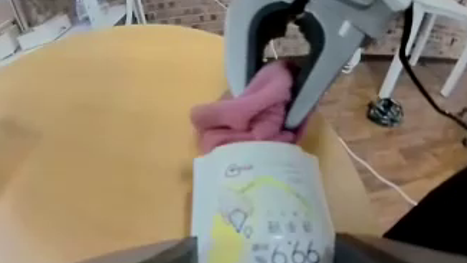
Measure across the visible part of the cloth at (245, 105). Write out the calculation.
Physical span ~ 6.5 cm
Endpoints: (189, 113), (290, 100)
Span in the image = sqrt((290 - 189)**2 + (113 - 100)**2) = 102 px
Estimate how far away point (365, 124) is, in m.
1.271
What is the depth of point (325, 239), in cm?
9.4
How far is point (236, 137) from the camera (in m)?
0.127
